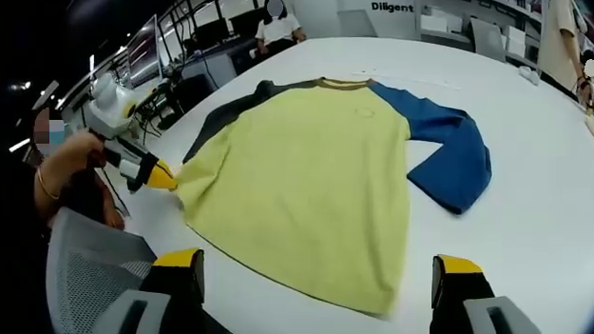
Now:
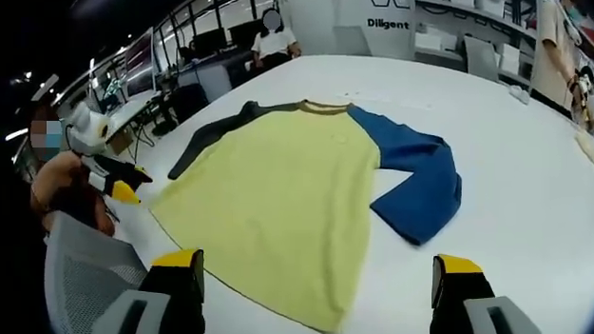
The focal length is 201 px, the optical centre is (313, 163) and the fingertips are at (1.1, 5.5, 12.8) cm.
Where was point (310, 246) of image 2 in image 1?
[349, 221]
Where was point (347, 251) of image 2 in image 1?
[389, 224]
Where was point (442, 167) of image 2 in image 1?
[470, 139]
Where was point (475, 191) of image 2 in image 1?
[504, 165]
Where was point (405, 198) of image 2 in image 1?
[439, 167]
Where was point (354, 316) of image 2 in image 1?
[404, 294]
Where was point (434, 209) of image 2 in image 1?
[469, 179]
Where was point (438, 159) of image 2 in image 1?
[465, 131]
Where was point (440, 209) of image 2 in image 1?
[474, 179]
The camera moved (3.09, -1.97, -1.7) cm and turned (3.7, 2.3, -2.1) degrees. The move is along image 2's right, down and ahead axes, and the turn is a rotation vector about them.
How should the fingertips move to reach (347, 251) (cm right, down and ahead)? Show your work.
Same point in image 1: (389, 224)
Lens distortion: too large to triangulate
Depth by eye ~ 20.2 cm
Right of the camera ~ 3.7 cm
Down from the camera ~ 9.6 cm
From the fingertips = (right, down, depth) - fingertips = (3.7, 9.6, 20.2) - (1.1, 5.5, 12.8) = (2.6, 4.1, 7.4) cm
Between the fingers? no
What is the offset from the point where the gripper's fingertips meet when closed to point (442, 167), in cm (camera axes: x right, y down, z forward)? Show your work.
Same point in image 1: (470, 139)
Lens distortion: too large to triangulate
Depth by eye ~ 26.4 cm
Right of the camera ~ 19.9 cm
Down from the camera ~ 0.6 cm
From the fingertips = (right, down, depth) - fingertips = (19.9, 0.6, 26.4) - (1.1, 5.5, 12.8) = (18.8, -4.9, 13.6) cm
Between the fingers? no
